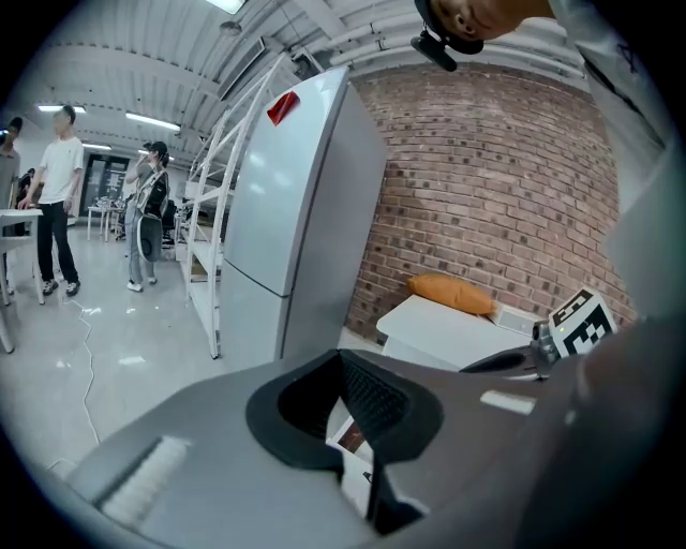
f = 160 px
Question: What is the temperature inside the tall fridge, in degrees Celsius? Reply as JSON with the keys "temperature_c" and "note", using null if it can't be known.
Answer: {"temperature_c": null, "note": "The temperature inside the fridge can't be told from the photo."}

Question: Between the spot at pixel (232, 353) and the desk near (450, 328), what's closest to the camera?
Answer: desk near (450, 328)

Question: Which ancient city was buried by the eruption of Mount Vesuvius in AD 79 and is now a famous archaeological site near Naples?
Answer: Pompeii

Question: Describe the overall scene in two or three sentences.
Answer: This is a wide fisheye view of a large indoor workspace with a shiny floor, a tall fridge and a white metal ladder-like frame. A dark gripper is in the foreground, and someone wearing a head-mounted device leans in from the top right. Several other people are standing in the background on the left.

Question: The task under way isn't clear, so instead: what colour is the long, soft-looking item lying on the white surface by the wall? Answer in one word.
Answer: Orange

